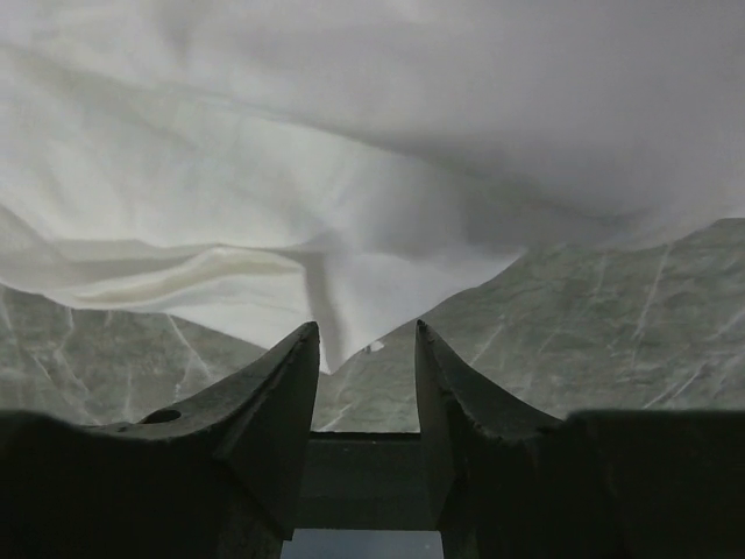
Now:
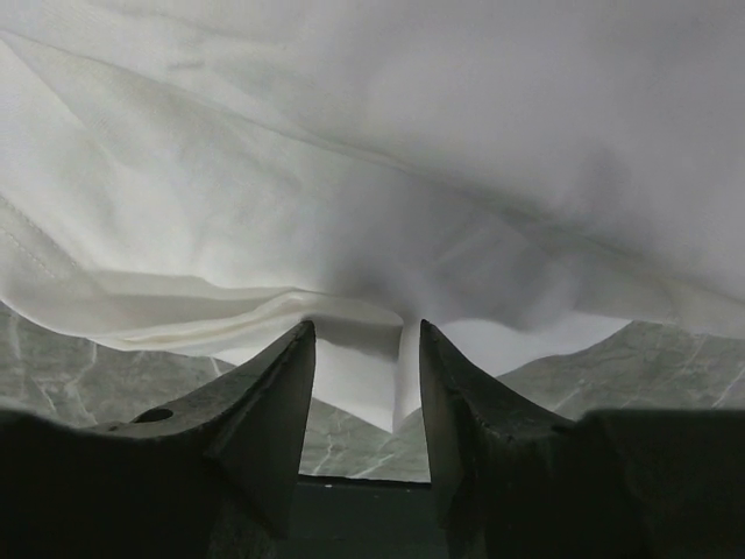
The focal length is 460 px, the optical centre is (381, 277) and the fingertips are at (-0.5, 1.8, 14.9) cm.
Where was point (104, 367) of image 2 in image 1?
[82, 332]
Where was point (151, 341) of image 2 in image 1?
[110, 300]
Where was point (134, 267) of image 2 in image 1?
[87, 234]
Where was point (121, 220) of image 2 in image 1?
[66, 193]
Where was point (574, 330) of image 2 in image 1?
[477, 264]
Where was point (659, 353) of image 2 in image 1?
[565, 283]
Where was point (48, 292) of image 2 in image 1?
[18, 261]
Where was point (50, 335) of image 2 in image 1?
[31, 305]
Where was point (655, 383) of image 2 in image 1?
[572, 314]
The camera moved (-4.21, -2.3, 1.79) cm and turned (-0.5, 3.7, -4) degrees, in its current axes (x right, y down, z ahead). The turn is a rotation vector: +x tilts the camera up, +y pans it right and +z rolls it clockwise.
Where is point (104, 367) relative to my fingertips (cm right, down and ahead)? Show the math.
Match in image 1: (82, 332)
Lens distortion: small
Without the rotation = (82, 332) rotated by (0.5, -3.7, 4) degrees = (35, 307)
Parallax in x = 35 − 104 = -69 px
Pixels from centre = 35 − 381 = -346 px
Depth = (focal length × move right − pixels from centre × move ahead) / parallax = (460 × (-4.21) − (-346) × 1.79) / (-69) = (-1936.6 − (-619.34)) / (-69) = -1317.26 / (-69) = 19.1 cm
Right of the camera ≈ -11.7 cm
Down from the camera ≈ 3.8 cm
From the fingertips = (right, down, depth) − fingertips = (-11.7, 3.8, 19.1) − (-0.5, 1.8, 14.9) = (-11.2, 2.0, 4.2) cm
Would the fingertips close on that exact spot? no
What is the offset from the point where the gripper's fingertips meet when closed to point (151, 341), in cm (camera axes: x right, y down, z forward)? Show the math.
Match in image 1: (110, 300)
Lens distortion: small
Without the rotation = (110, 300) rotated by (0.5, -3.7, 4) degrees = (68, 276)
Parallax in x = 68 − 151 = -83 px
Pixels from centre = 68 − 381 = -313 px
Depth = (focal length × move right − pixels from centre × move ahead) / parallax = (460 × (-4.21) − (-313) × 1.79) / (-83) = (-1936.6 − (-560.27)) / (-83) = -1376.33 / (-83) = 16.6 cm
Right of the camera = (x − centre x) × depth / focal length = (151 − 381) × 16.6 / 460 = -8.3 cm
Down from the camera = (y − centre y) × depth / focal length = (341 − 277) × 16.6 / 460 = 2.3 cm
From the fingertips = (right, down, depth) − fingertips = (-8.3, 2.3, 16.6) − (-0.5, 1.8, 14.9) = (-7.8, 0.5, 1.7) cm
Would the fingertips close on that exact spot? no
